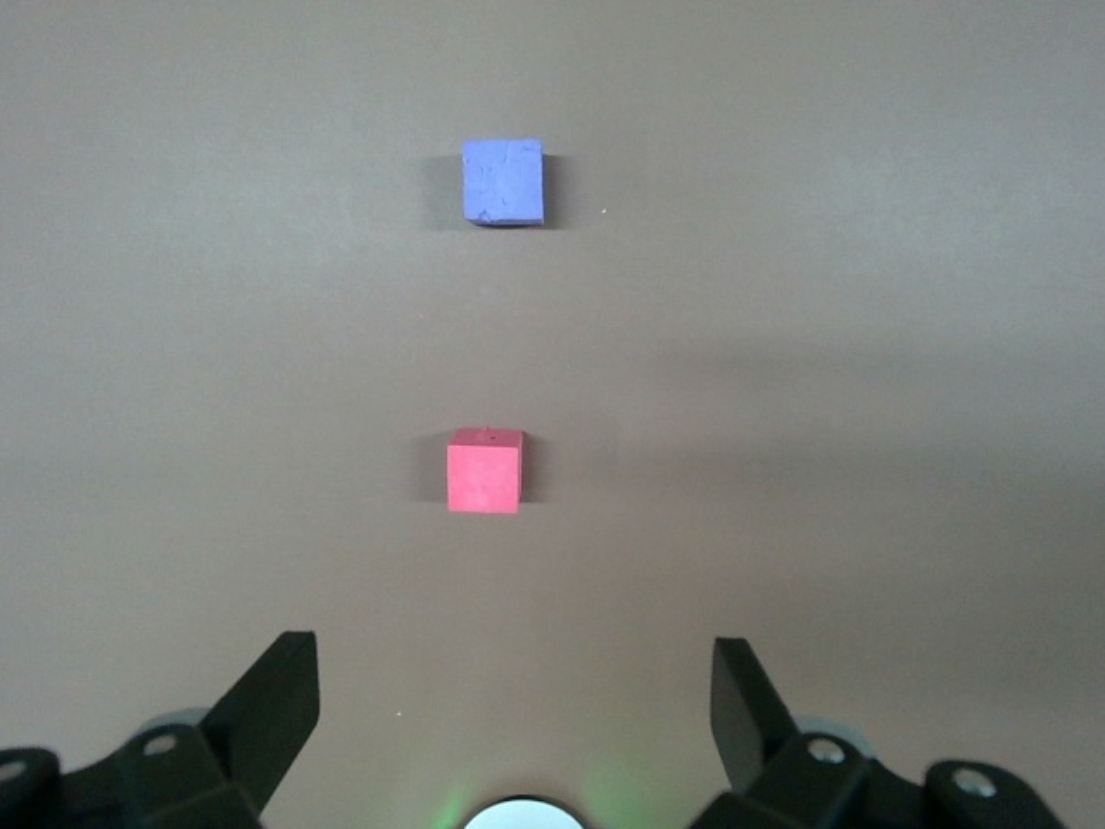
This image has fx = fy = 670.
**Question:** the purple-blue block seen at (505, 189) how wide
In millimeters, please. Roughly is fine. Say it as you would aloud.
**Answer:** fifty-eight millimetres

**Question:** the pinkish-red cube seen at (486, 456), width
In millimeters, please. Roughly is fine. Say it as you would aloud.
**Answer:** sixty-one millimetres

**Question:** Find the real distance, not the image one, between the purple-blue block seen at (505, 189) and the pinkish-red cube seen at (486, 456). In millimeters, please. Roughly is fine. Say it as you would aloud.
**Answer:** two hundred fifteen millimetres

